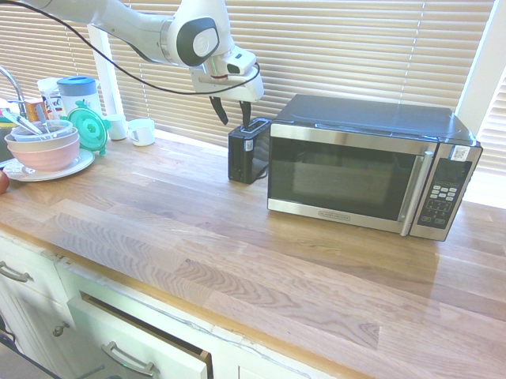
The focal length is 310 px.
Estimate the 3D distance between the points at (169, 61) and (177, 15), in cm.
8.6
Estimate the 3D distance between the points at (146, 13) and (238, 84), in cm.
23.9
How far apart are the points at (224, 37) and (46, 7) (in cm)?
34.3
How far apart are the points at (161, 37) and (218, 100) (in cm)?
25.4
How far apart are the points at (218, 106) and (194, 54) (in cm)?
24.3
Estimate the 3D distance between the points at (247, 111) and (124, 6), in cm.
34.6
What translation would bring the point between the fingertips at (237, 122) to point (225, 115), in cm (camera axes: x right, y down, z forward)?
-3.4, -2.2, 1.0
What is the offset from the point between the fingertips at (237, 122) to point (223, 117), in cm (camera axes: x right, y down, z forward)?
-4.0, -1.6, 0.2
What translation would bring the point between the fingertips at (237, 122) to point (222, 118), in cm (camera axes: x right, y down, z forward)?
-4.2, -1.3, -0.1
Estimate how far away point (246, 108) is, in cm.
79.7
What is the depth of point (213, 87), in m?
0.786
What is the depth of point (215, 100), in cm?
82.9
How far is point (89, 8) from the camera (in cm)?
43.1
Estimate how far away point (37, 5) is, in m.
0.424
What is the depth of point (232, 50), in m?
0.694
